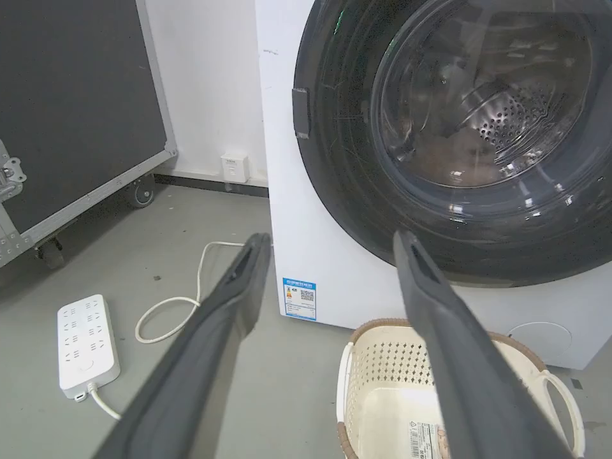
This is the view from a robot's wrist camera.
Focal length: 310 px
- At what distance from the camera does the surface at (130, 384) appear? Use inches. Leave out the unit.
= 24.1
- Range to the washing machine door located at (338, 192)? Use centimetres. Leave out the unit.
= 44.5
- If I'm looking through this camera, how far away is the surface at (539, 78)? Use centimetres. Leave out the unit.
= 35.5
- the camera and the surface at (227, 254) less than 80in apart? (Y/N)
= Y
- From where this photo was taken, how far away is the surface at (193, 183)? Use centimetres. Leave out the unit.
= 129.2
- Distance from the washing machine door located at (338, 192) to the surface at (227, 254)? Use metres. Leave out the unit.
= 0.567
